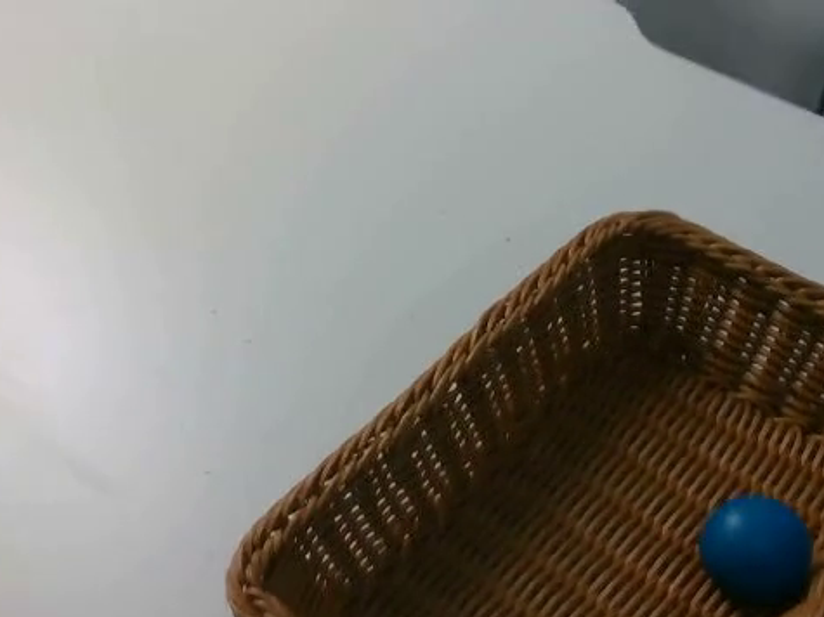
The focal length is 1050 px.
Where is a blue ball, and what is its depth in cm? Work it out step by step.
Position in the image: (755, 541)
Edge pixels: (755, 496), (755, 605)
Size in pixels = 605 - 496 = 109 px
Real size ~ 4.5 cm
Distance from the camera = focal length * real size / size in pixels = 1050 * 4.5 / 109 = 43.3 cm
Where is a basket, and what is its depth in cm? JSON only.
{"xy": [503, 527], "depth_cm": 47.7}
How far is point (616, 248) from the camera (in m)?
0.517
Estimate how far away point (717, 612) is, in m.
0.448
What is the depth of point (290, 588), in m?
0.423
